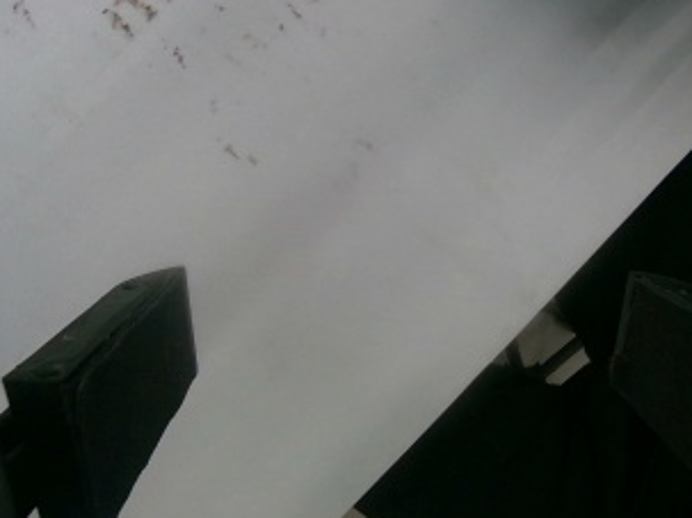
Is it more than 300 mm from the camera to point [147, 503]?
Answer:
no
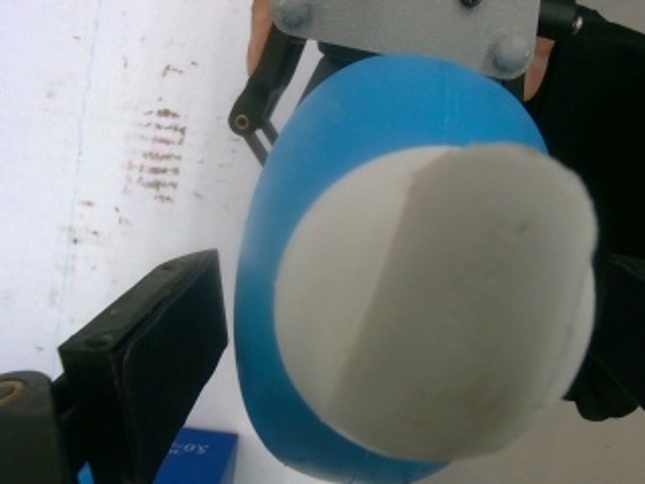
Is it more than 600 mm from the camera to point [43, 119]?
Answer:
no
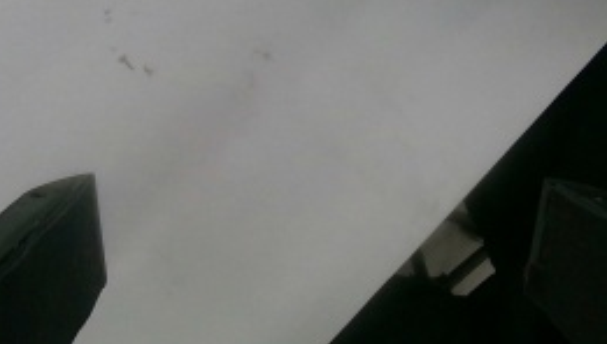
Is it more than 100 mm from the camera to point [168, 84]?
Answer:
yes
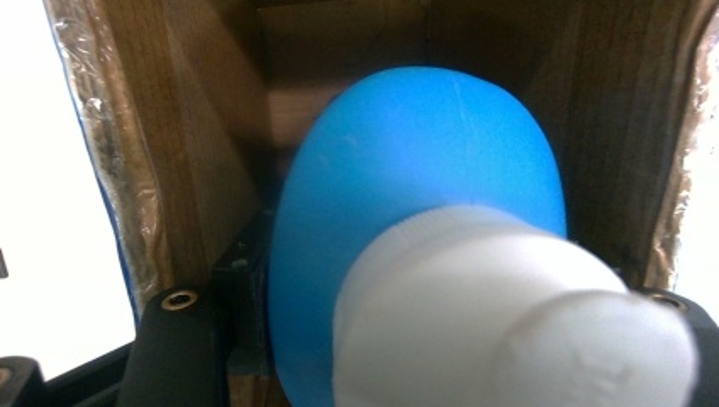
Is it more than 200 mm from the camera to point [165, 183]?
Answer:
no
